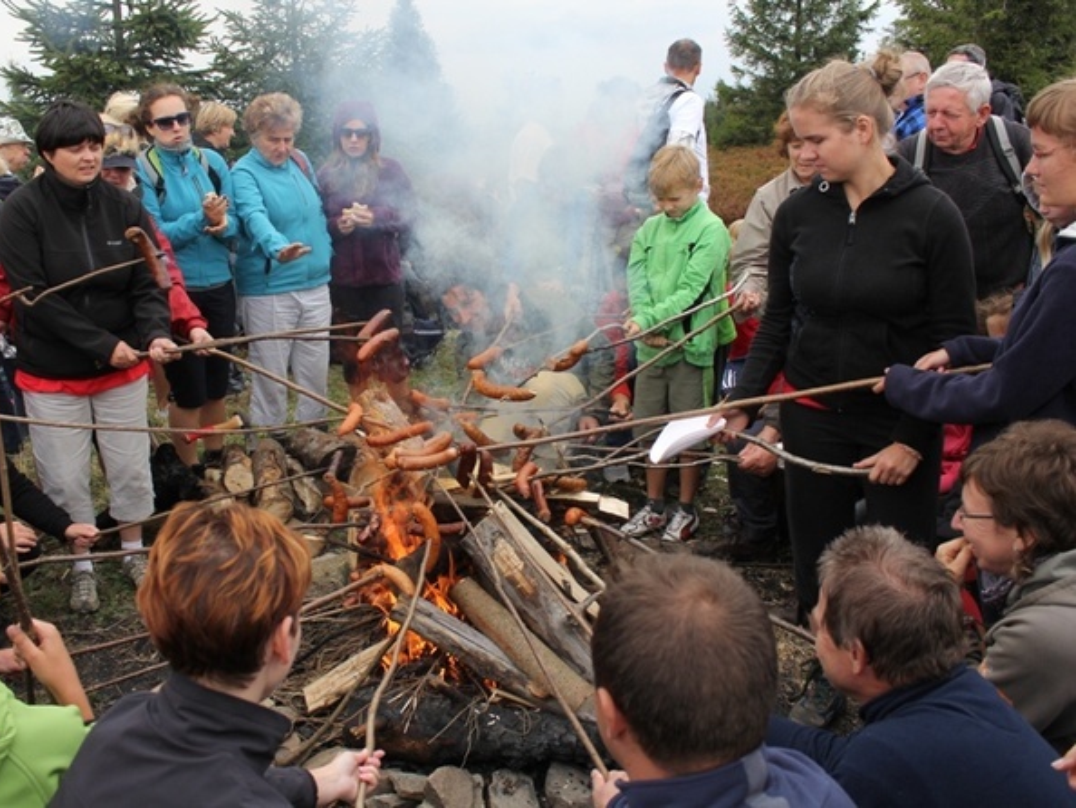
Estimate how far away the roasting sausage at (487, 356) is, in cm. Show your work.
Edges: (468, 369), (502, 347)
Actual size ≈ 17.0 cm
Size in the image = sqrt((502 - 468)^2 + (369 - 347)^2) = 40 px
Focal length ≈ 990 px
Distance = focal length * actual size / size in the image = 990 * 17.0 / 40 = 420.8 cm
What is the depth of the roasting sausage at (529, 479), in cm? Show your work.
Edges: (528, 460), (528, 498)
Actual size ≈ 14.0 cm
Size in the image = 498 - 460 = 38 px
Distance = focal length * actual size / size in the image = 990 * 14.0 / 38 = 364.7 cm
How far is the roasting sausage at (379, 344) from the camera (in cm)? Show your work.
Edges: (356, 359), (398, 329)
Actual size ≈ 20.1 cm
Size in the image = sqrt((398 - 356)^2 + (359 - 329)^2) = 52 px
Distance = focal length * actual size / size in the image = 990 * 20.1 / 52 = 382.7 cm
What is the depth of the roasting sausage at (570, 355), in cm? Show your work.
Edges: (550, 370), (589, 342)
Actual size ≈ 20.0 cm
Size in the image = sqrt((589 - 550)^2 + (370 - 342)^2) = 48 px
Distance = focal length * actual size / size in the image = 990 * 20.0 / 48 = 412.5 cm
